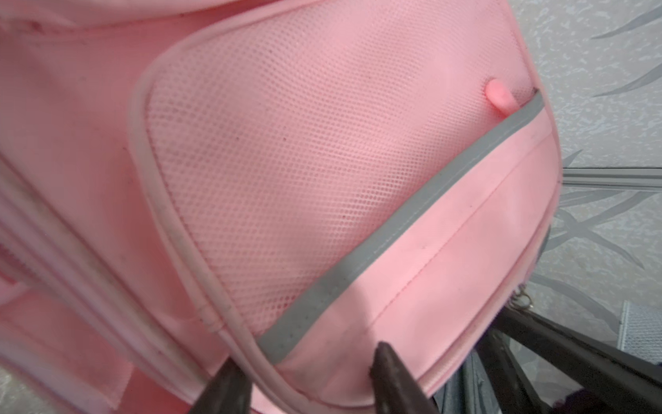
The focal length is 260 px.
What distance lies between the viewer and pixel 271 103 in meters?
0.087

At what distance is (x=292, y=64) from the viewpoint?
0.092 meters

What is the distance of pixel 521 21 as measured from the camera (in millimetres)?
432

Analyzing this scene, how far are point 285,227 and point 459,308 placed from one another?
0.089 m

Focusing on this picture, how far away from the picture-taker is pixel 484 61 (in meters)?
0.170

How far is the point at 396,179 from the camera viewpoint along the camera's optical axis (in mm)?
115

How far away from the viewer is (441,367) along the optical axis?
11.1 centimetres

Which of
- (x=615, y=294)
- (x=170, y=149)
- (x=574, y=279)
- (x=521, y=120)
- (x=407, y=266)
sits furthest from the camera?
(x=574, y=279)

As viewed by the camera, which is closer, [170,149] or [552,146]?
[170,149]

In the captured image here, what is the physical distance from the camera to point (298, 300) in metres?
0.085

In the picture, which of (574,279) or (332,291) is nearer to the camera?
(332,291)

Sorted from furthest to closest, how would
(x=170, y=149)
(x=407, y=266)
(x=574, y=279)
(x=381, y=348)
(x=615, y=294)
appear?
(x=574, y=279), (x=615, y=294), (x=407, y=266), (x=381, y=348), (x=170, y=149)

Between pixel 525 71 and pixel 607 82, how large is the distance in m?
0.445

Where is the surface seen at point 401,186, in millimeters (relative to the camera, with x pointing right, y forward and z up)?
(30, 115, 8)

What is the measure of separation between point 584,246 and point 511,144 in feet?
2.223

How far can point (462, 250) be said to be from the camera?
129 mm

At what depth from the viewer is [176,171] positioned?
0.069m

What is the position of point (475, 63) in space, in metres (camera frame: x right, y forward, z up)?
(0.085, 0.164, 0.080)

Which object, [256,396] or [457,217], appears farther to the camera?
[457,217]

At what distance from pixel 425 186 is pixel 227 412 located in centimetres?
10.4

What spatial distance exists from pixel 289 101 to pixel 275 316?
6.7 centimetres

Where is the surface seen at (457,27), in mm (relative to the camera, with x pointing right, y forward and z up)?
(72, 156, 96)

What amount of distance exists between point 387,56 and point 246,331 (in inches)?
4.73
